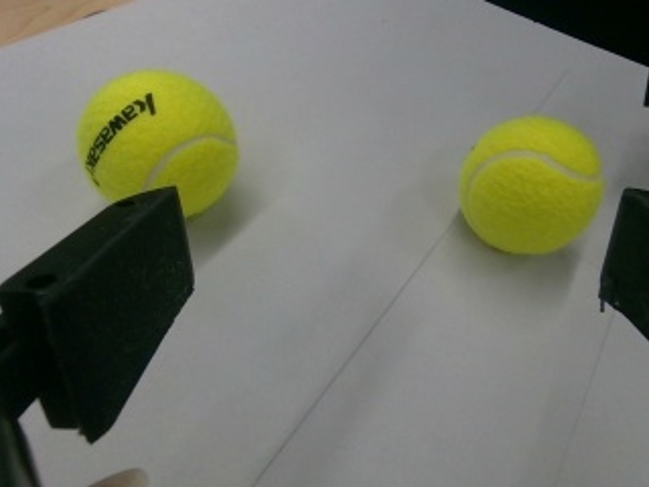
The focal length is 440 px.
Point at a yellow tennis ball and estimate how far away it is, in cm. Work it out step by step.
Location: (532, 187)
Opposite edges: (461, 184), (603, 184)
Apparent span = 603 - 461 = 142 px
Real span ≈ 6.2 cm
Depth = focal length · real span / apparent span = 440 · 6.2 / 142 = 19.2 cm
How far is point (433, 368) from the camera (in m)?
0.189
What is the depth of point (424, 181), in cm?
25.8
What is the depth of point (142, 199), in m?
0.084
